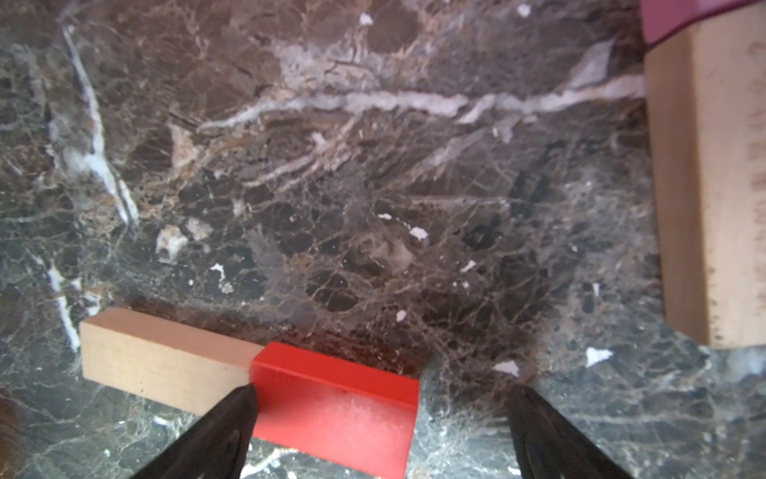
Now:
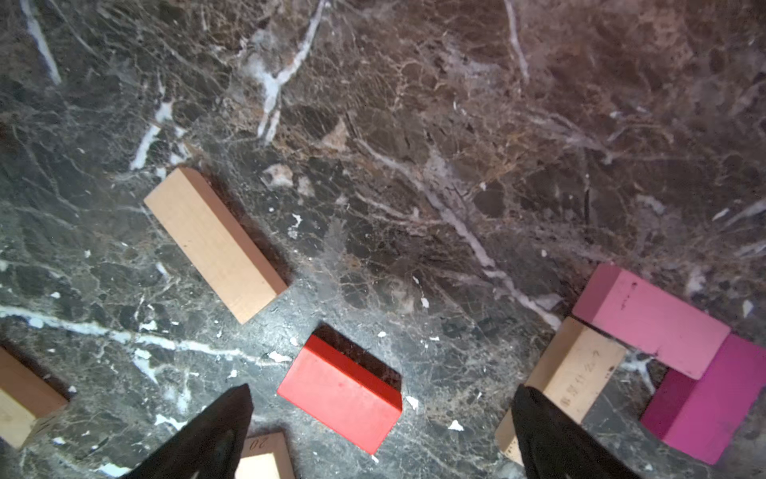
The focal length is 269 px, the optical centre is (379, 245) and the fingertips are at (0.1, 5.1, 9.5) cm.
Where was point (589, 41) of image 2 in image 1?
out of view
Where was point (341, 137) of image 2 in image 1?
[185, 142]
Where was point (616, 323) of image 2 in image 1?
out of view
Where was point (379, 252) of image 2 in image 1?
[319, 223]
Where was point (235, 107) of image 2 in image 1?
[92, 216]
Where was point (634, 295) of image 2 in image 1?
out of view
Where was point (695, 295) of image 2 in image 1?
out of view
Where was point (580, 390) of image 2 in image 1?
out of view
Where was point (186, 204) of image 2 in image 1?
[111, 349]
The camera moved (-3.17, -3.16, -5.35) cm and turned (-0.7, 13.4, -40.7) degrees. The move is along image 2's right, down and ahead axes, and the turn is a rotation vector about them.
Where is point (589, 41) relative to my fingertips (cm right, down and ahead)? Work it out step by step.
Match in image 1: out of view, so can't triangulate
Depth by eye: about 13.0 cm
Right of the camera: about 10.2 cm
Down from the camera: about -9.3 cm
From the fingertips = (right, down, depth) - fingertips = (10.2, -9.3, 13.0) - (0.1, 5.1, 9.5) = (10.1, -14.4, 3.5) cm
Between the fingers? no
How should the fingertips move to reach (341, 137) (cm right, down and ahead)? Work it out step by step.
Match in image 1: (185, 142)
Lens distortion: small
Without the rotation = (185, 142) rotated by (0.7, -13.4, 40.7) degrees = (223, -25)
Disparity in y = -25 - 137 = -162 px
Pixels from centre = -25 - 245 = -270 px
Depth = (focal length * move down - pixels from centre * move ahead) / disparity = (269 * (-3.16) - (-270) * (-5.35)) / (-162) = (-850.04 - 1444.5) / (-162) = -2294.54 / (-162) = 14.2 cm
Right of the camera: about -2.0 cm
Down from the camera: about -5.3 cm
From the fingertips = (right, down, depth) - fingertips = (-2.0, -5.3, 14.2) - (0.1, 5.1, 9.5) = (-2.1, -10.4, 4.7) cm
Between the fingers? no
